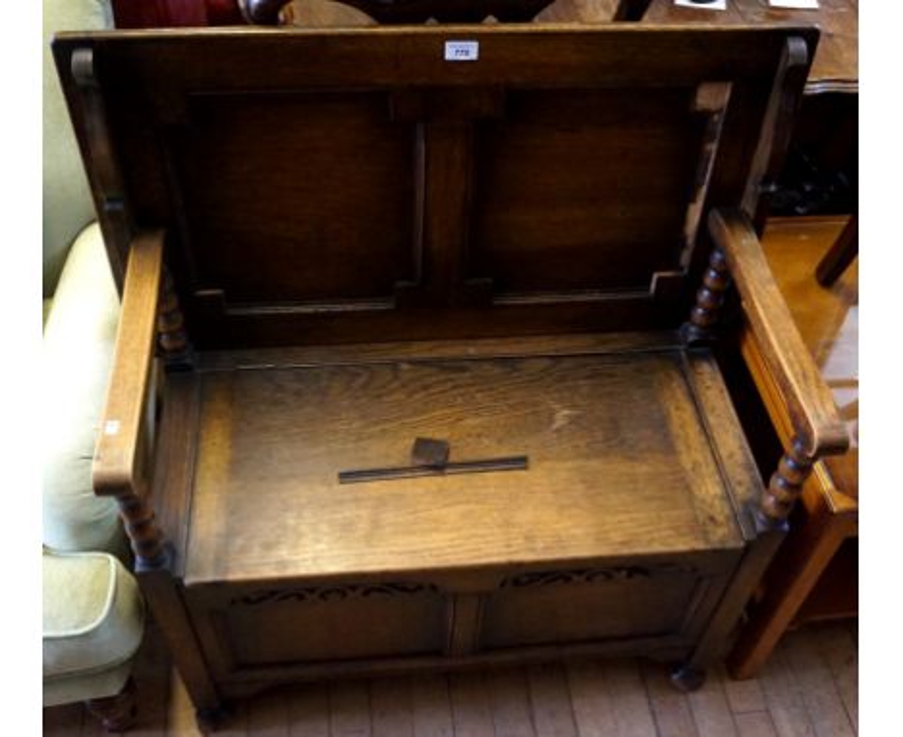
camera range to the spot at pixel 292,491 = 1.92 metres
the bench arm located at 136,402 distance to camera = 1.71 metres
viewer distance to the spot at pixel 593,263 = 2.02 metres
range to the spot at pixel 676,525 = 1.91 metres
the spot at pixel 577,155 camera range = 1.89 metres
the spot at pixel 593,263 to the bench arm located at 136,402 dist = 0.69 metres
